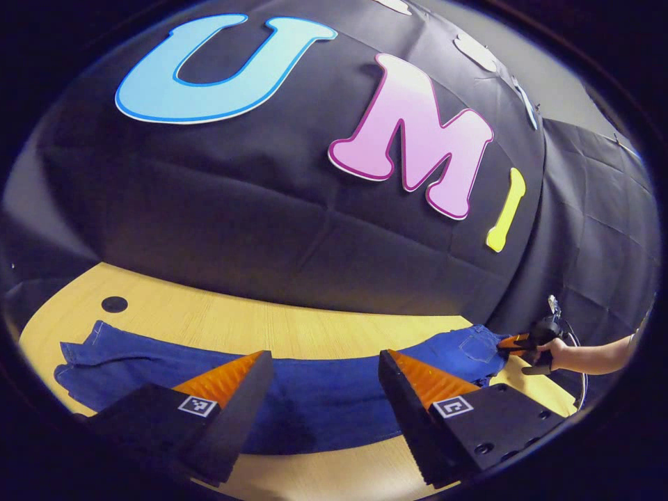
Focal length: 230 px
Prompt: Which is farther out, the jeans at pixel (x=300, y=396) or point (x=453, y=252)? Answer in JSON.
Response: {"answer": "point (x=453, y=252)"}

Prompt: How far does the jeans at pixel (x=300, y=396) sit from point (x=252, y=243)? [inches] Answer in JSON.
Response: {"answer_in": 11.0}

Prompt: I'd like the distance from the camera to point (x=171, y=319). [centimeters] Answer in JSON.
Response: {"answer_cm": 28.5}

